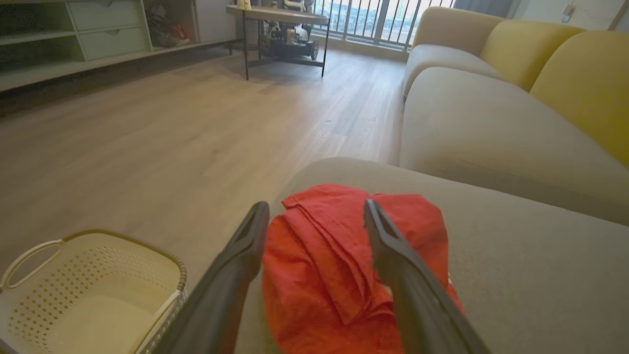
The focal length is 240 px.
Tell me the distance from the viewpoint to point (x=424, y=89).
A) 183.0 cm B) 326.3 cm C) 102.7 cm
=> C
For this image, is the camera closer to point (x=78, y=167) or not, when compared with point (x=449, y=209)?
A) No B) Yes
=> A
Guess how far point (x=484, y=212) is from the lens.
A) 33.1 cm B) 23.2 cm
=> A
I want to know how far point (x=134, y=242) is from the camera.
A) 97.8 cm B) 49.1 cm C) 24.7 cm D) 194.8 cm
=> B
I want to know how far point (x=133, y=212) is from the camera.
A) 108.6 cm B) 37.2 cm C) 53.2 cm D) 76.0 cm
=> D
